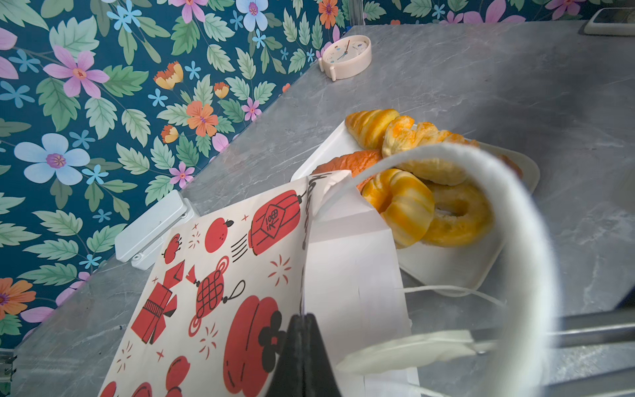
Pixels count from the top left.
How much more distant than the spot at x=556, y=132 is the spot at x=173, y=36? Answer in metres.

0.132

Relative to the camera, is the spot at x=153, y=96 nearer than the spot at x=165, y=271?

Nope.

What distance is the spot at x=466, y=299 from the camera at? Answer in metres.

0.246

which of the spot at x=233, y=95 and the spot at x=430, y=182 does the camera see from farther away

spot at x=233, y=95

